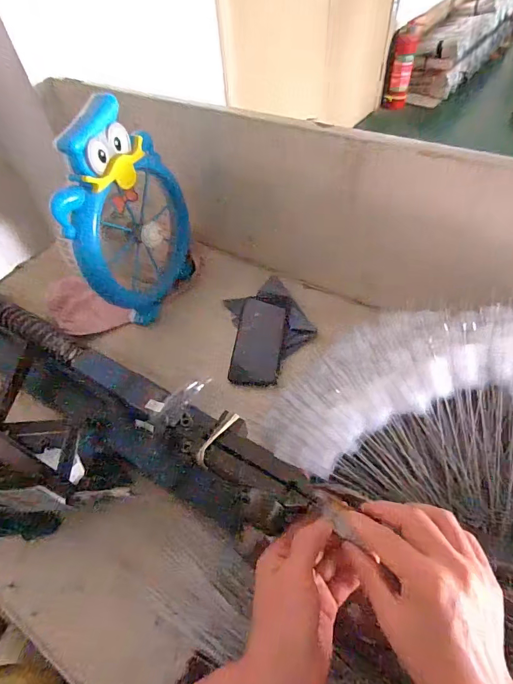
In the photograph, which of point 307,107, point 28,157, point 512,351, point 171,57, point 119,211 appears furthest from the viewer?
point 307,107

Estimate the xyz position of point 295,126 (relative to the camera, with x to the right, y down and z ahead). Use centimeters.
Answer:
(5.3, -29.1, 52.8)

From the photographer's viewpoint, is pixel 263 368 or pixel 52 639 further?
pixel 263 368

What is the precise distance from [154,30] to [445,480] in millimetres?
1484

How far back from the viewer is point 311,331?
0.611m

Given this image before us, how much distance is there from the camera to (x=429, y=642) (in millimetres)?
242

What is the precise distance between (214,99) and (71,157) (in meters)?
1.255

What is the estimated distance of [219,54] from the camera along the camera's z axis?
4.702ft

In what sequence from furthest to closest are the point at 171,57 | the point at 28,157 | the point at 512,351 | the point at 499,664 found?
1. the point at 171,57
2. the point at 28,157
3. the point at 512,351
4. the point at 499,664

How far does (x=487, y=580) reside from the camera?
0.259m

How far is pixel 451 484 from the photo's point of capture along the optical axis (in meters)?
0.421

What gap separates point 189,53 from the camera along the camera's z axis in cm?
134.9

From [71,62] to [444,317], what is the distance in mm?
1155

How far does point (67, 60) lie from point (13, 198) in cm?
39.1

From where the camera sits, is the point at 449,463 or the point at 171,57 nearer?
the point at 449,463

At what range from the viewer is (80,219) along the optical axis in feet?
1.730

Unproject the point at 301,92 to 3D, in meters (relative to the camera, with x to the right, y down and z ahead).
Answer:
(0.227, -1.264, 1.979)

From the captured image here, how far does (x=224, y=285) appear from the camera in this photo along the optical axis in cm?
71.9

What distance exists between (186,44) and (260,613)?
1614 millimetres

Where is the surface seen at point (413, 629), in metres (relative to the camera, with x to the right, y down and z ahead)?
(0.100, 0.183, 0.249)

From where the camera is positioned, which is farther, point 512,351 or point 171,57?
point 171,57

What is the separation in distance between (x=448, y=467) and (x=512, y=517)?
0.086 metres

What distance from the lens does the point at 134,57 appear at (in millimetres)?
1228
